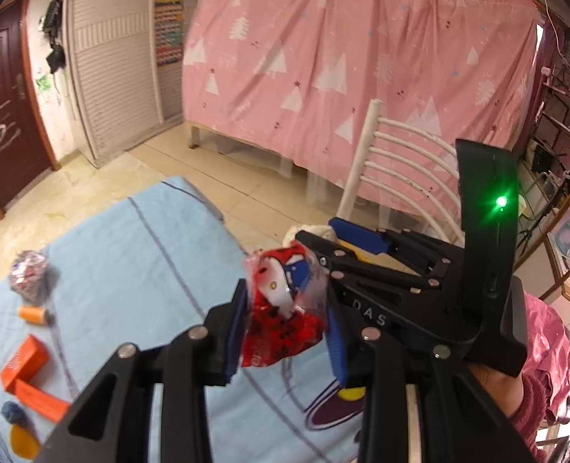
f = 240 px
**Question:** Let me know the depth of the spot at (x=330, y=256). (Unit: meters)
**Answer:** ~0.152 m

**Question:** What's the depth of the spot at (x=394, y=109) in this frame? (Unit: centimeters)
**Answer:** ~101.1 cm

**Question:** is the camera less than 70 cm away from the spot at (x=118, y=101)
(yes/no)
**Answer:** no

